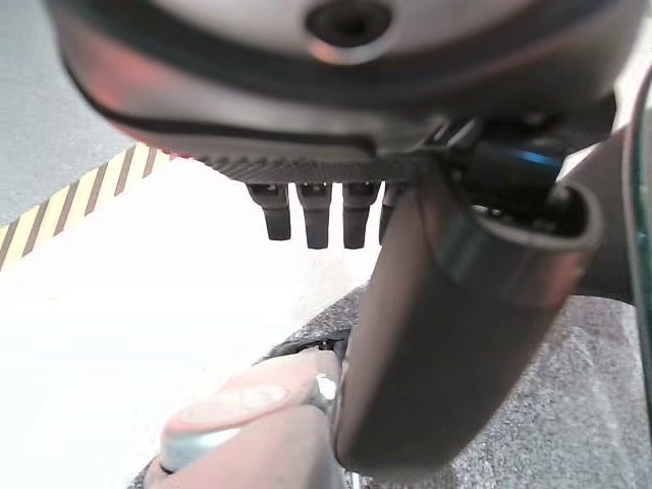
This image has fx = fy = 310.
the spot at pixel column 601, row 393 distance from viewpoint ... 48.6 centimeters.
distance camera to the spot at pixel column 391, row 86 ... 5.1 centimeters.
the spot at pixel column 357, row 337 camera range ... 8.7 centimeters.
